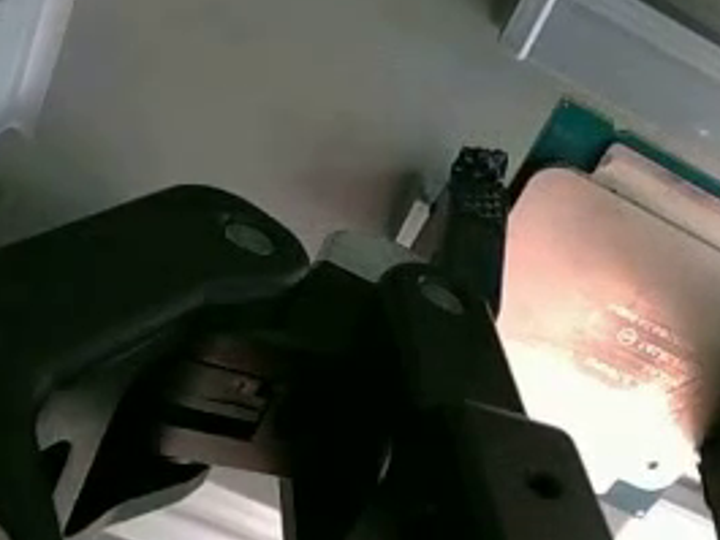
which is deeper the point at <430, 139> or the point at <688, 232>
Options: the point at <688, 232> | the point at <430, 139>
the point at <430, 139>
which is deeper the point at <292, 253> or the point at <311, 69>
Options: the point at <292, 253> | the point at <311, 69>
the point at <311, 69>
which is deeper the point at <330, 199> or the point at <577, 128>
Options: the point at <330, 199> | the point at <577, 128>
the point at <330, 199>
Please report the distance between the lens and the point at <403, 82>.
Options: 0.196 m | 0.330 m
0.196 m
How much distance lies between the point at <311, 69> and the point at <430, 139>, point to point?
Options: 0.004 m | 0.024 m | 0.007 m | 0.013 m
0.024 m
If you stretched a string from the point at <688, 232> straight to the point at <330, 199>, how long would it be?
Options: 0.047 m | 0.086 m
0.086 m
